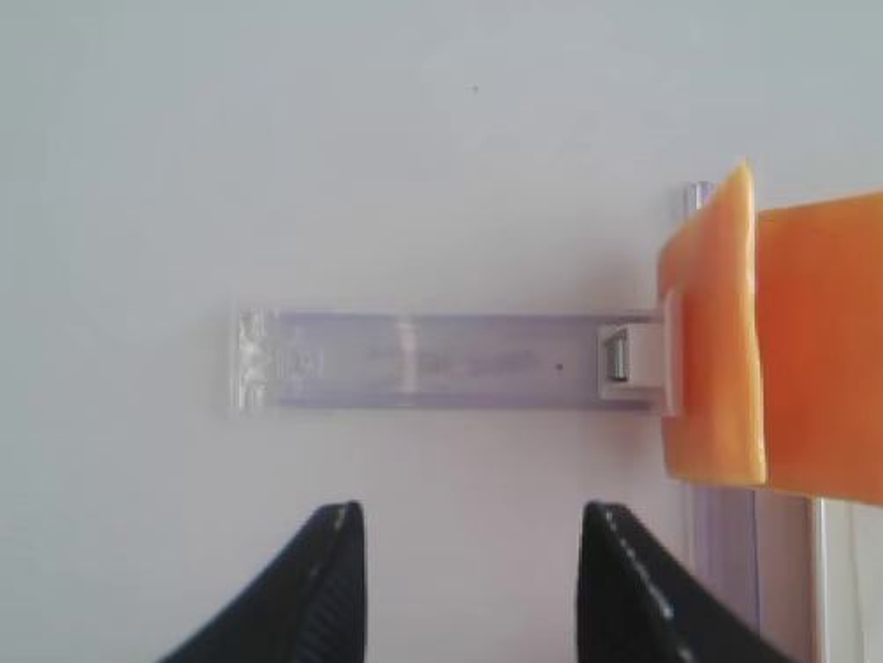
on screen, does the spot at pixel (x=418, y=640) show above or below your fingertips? below
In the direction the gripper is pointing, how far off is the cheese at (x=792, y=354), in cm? 14.0 centimeters
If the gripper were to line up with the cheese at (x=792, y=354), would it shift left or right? right
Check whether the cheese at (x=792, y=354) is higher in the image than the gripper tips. yes
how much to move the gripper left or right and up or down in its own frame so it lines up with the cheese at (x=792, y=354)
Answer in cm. right: 10.0 centimeters, then down: 3.0 centimeters
